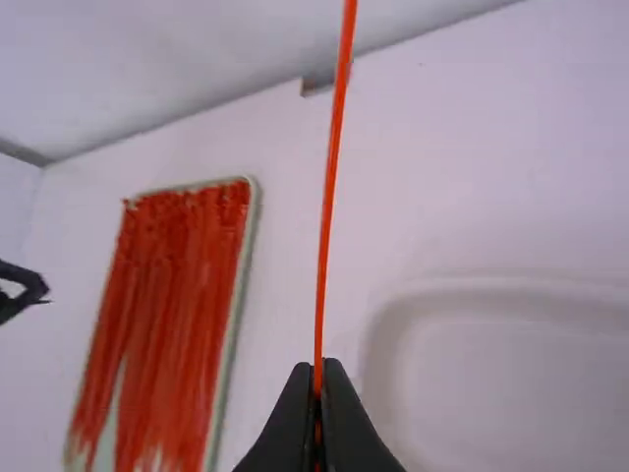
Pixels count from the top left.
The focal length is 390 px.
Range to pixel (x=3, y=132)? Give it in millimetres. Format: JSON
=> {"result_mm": 743}
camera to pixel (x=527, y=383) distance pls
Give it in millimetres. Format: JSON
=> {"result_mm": 243}
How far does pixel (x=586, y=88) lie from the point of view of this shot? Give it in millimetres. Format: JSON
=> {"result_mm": 276}
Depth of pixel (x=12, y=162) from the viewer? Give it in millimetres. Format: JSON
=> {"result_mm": 797}
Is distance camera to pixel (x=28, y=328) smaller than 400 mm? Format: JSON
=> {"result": false}
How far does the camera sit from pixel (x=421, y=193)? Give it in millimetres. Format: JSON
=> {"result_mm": 326}
